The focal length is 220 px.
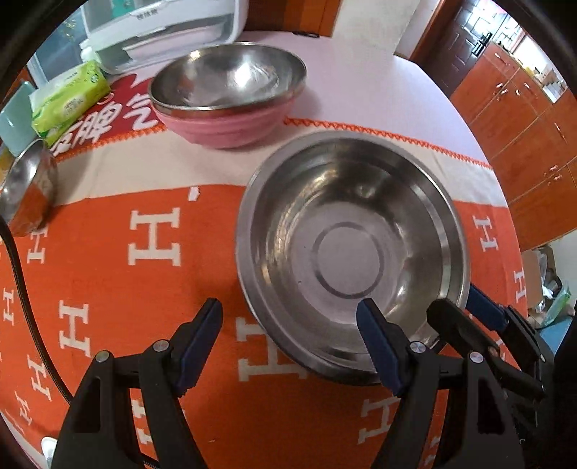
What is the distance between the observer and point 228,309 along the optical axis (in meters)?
0.137

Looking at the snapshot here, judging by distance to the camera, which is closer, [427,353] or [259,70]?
[427,353]

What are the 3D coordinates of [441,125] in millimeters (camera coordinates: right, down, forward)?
(237, -183, 241)

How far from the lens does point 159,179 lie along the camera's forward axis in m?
0.158

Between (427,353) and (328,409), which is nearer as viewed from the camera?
(427,353)

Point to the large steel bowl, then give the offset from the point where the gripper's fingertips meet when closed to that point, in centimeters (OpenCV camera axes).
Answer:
[352, 249], offset (4.8, -3.1, 2.8)

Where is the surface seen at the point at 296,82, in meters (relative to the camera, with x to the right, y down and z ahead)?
(0.007, -0.111, 0.123)

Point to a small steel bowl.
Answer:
(27, 191)

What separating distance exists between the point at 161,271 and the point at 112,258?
1.93 inches

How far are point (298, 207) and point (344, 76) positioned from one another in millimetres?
241

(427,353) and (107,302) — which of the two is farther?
(107,302)

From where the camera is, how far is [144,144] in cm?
16.7

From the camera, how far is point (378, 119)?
0.702 feet

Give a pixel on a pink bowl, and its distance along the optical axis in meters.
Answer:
(224, 126), 0.120 meters

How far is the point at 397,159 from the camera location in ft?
0.441

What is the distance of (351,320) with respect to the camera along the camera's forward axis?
144 mm

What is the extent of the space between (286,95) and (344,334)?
0.524 ft

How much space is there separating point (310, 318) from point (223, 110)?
138mm

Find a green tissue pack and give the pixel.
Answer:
[69, 101]

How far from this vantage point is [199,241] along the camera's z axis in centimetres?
14.8

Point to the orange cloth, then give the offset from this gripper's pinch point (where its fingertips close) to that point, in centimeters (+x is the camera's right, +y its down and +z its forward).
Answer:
(108, 274), offset (-13.8, -1.1, 0.0)

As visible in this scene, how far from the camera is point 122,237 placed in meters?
0.140
